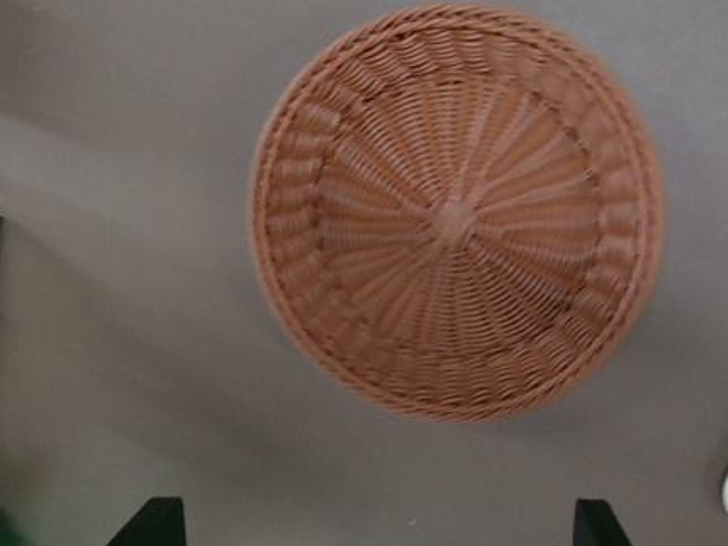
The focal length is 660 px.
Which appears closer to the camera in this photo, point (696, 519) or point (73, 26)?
point (696, 519)

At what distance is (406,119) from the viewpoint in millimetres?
498

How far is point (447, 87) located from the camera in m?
0.48

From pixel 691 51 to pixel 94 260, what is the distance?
51.5 cm

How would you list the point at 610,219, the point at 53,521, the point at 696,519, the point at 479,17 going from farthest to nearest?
1. the point at 53,521
2. the point at 696,519
3. the point at 610,219
4. the point at 479,17

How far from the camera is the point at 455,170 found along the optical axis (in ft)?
1.62

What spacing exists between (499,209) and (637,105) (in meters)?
0.12

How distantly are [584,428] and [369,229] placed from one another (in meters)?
0.24

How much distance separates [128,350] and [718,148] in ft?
1.71

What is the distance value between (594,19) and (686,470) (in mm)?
353

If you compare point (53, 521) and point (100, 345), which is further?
point (53, 521)

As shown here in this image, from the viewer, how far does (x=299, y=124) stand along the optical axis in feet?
1.60

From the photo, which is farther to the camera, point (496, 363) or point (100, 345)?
point (100, 345)

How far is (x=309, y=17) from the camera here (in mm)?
513

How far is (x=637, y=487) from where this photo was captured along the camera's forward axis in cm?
51.0

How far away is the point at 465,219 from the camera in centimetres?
49.8

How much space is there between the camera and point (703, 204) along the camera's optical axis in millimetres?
456

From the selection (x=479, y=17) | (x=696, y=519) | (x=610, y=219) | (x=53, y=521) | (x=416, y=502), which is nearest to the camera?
(x=479, y=17)

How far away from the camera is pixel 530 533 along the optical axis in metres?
0.54

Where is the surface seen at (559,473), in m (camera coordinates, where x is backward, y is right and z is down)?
(-0.526, 0.162, 0.167)

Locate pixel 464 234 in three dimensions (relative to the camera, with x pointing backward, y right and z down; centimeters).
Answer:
(-50.0, 7.7, -2.9)

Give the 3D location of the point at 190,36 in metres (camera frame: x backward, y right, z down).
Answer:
(-0.543, -0.135, -0.187)

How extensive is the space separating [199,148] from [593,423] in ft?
1.28
